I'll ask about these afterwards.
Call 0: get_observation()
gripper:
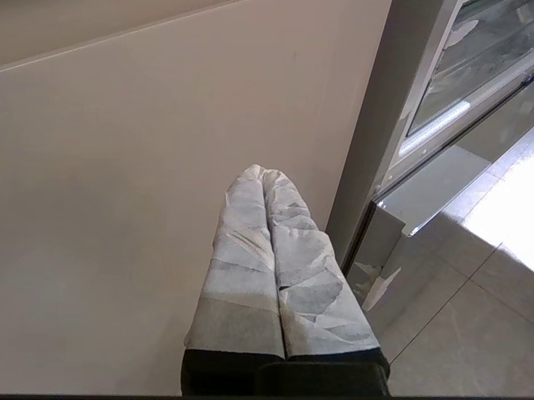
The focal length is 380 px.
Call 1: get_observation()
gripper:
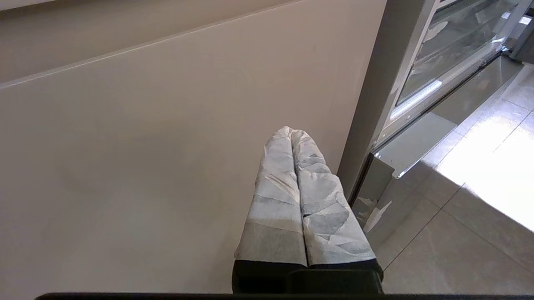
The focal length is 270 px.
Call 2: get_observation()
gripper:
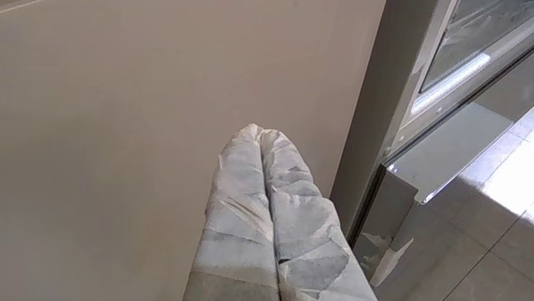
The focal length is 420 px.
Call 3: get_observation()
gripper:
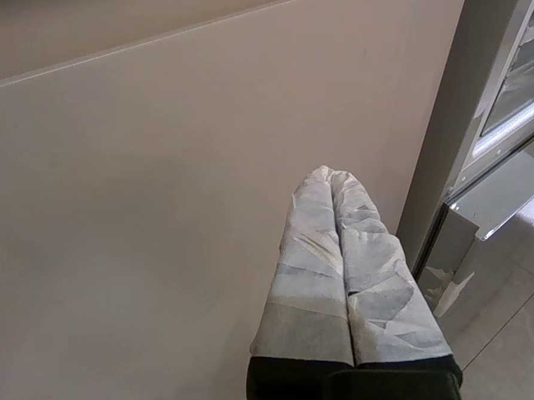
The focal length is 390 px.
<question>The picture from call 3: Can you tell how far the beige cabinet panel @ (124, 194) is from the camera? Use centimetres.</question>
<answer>22.1</answer>
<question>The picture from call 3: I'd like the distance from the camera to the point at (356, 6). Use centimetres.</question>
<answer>24.3</answer>
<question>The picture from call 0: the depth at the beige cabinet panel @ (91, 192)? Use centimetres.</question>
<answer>21.6</answer>
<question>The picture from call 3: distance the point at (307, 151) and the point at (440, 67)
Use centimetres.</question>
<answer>15.9</answer>
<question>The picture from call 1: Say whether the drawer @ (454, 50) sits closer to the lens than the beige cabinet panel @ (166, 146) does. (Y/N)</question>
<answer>N.</answer>
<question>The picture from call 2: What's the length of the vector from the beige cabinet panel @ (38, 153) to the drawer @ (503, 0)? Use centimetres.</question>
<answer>54.8</answer>
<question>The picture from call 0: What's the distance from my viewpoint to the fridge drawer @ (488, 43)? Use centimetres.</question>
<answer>52.0</answer>
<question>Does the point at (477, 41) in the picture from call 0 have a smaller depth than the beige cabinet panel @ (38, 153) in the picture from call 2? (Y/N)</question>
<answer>N.</answer>
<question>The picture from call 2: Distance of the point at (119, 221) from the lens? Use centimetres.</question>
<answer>27.1</answer>
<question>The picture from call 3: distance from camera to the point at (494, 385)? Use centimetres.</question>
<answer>93.6</answer>
